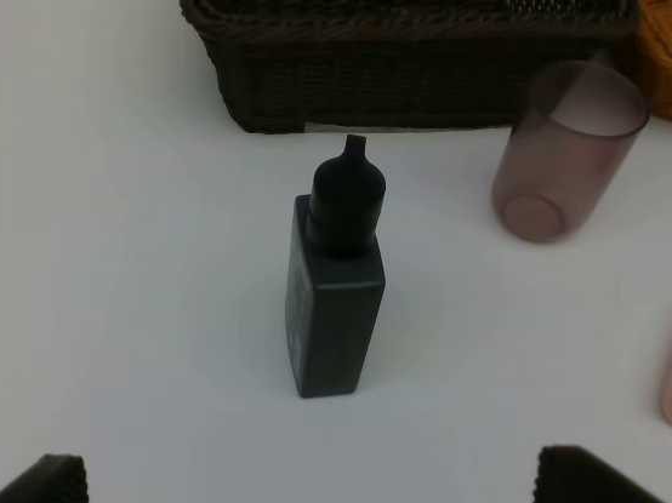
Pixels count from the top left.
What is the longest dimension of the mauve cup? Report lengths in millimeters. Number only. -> 116
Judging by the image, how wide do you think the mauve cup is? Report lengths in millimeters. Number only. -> 66
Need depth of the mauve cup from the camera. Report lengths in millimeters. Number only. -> 427
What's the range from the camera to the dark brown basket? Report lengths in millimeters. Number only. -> 497
